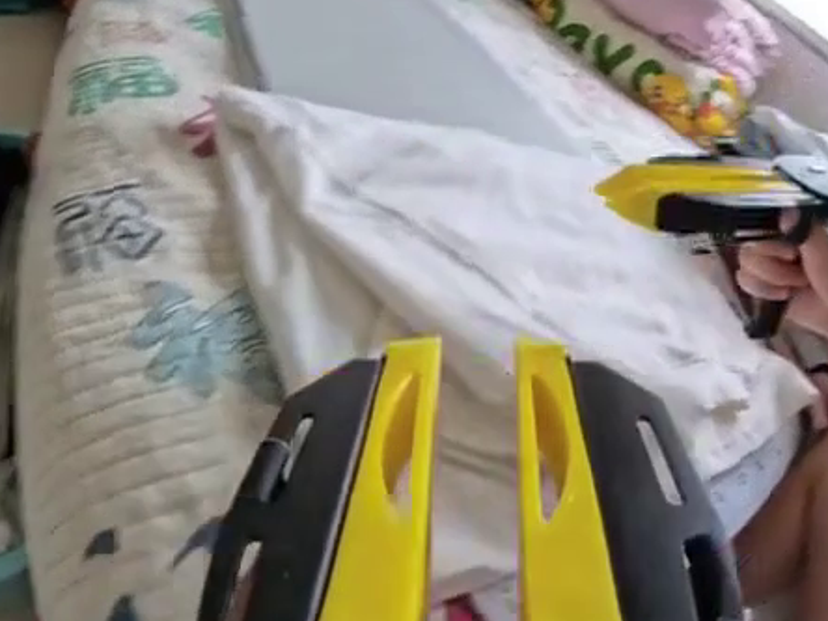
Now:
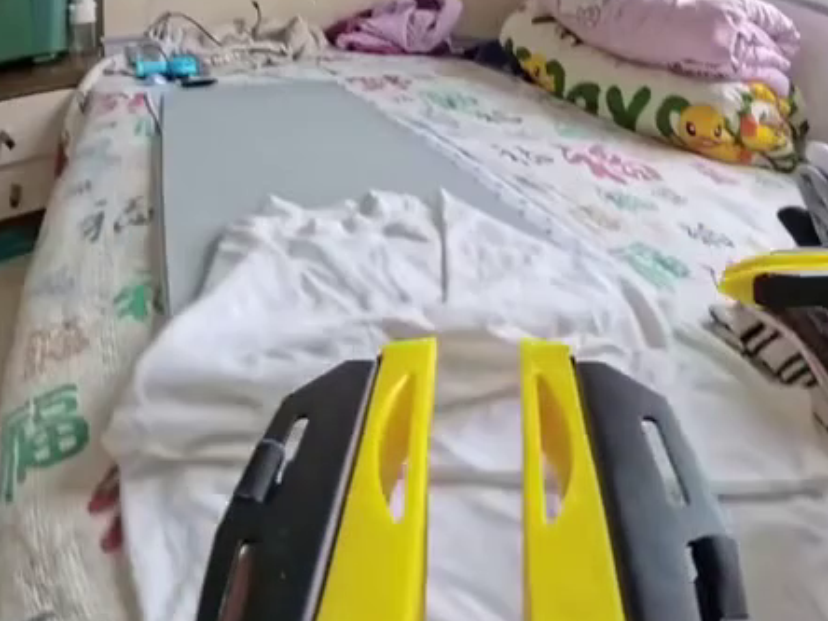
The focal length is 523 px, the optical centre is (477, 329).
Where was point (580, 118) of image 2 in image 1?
[566, 52]
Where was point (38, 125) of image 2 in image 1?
out of view
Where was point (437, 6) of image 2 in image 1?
out of view
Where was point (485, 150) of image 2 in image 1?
[492, 38]
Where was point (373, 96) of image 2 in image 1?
out of view
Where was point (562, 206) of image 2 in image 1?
[549, 96]
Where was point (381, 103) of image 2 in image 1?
out of view
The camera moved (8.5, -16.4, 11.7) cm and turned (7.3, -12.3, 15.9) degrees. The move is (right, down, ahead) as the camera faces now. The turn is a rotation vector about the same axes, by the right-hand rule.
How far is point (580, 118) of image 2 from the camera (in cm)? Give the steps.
In image 1: (566, 52)
Lens distortion: too large to triangulate
Depth by eye ≈ 135.7 cm
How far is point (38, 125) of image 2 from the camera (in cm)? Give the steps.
In image 1: out of view, so can't triangulate
Depth by eye ≈ 105.7 cm
